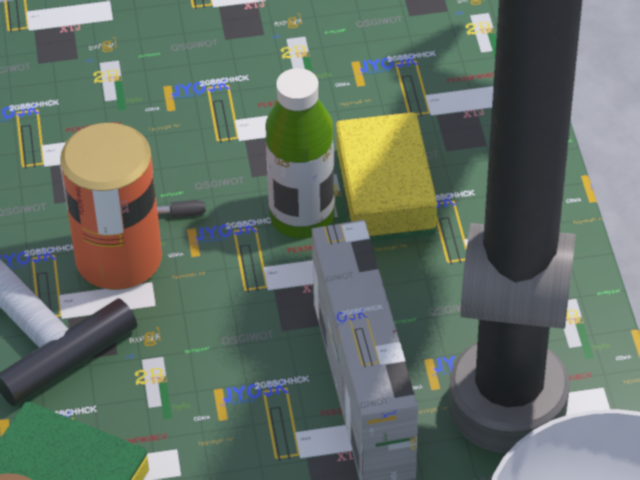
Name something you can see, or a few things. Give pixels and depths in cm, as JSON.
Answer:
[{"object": "can", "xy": [111, 205], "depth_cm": 162.3}, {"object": "plug", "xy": [183, 208], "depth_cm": 174.0}]

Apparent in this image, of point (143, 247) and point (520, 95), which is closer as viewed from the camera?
point (520, 95)

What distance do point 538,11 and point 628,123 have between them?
166.8 centimetres

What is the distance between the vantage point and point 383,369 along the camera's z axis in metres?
1.54

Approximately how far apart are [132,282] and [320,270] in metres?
0.16

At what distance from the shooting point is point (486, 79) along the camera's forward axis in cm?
183.9

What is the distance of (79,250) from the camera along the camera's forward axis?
1.68 m

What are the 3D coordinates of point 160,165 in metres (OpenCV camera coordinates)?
(-0.127, -0.059, 1.784)

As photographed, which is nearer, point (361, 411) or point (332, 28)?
point (361, 411)

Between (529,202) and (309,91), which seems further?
(309,91)

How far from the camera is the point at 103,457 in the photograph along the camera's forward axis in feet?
5.16

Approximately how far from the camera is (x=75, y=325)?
165.0 cm

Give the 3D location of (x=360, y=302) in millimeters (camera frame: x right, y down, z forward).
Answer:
(28, 44, 1576)

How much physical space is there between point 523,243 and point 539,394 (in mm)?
175

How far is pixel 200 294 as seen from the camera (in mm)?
1698

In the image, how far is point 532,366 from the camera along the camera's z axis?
5.090ft

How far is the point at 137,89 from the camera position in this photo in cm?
183.8

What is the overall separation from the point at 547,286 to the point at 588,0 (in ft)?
5.53
